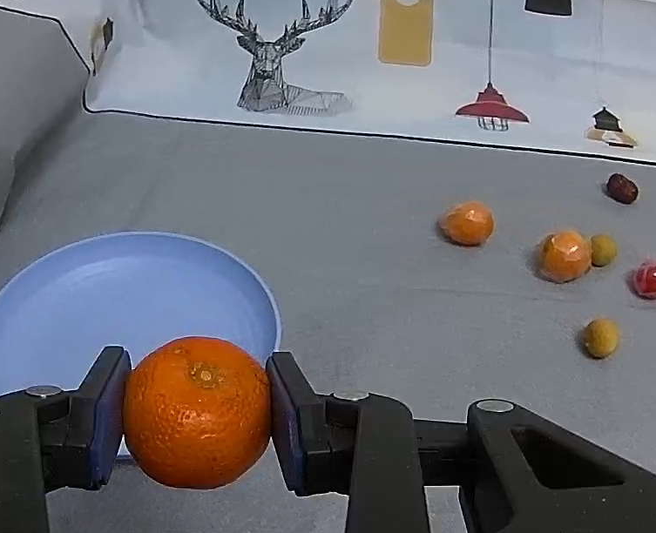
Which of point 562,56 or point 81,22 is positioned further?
point 562,56

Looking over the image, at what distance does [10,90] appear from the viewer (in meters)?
0.477

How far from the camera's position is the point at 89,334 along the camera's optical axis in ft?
1.366

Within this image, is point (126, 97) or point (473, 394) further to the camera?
point (126, 97)

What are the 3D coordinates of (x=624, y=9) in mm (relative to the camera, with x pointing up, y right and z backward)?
(282, 356, -656)

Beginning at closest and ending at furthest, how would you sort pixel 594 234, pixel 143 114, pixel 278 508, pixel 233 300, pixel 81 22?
1. pixel 278 508
2. pixel 233 300
3. pixel 594 234
4. pixel 81 22
5. pixel 143 114

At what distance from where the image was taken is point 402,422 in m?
0.092

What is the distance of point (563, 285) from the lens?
1.589 feet

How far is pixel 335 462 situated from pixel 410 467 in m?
0.020

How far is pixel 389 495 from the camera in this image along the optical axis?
0.242 ft

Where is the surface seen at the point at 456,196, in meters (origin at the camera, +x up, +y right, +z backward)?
(0.060, 0.115, -0.568)

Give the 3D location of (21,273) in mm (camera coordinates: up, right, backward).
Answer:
(-8, -215, -424)

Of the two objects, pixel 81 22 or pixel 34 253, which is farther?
pixel 81 22

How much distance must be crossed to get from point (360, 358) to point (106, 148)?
34.4cm

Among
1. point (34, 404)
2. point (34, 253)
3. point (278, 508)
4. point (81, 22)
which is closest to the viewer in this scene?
point (34, 404)

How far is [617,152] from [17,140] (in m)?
0.575

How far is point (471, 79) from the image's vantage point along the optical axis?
69.4 centimetres

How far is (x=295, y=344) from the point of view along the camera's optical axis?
0.434 meters

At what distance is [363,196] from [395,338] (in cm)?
16.6

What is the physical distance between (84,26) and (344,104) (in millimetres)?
287

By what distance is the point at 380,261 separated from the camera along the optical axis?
0.503m

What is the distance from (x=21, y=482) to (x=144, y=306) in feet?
1.262

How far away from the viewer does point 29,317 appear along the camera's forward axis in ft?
1.367
